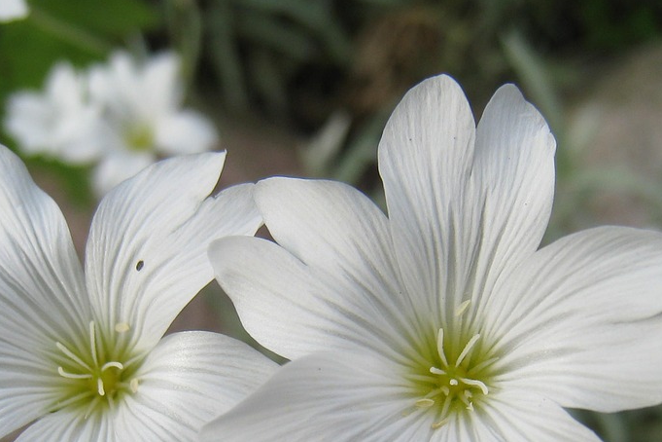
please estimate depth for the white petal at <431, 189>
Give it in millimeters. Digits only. 68
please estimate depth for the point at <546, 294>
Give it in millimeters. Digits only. 69
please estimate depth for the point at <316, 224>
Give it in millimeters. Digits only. 67
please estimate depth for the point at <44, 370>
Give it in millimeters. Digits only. 75
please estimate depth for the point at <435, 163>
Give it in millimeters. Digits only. 68
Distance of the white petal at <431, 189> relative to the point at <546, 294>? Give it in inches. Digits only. 0.3
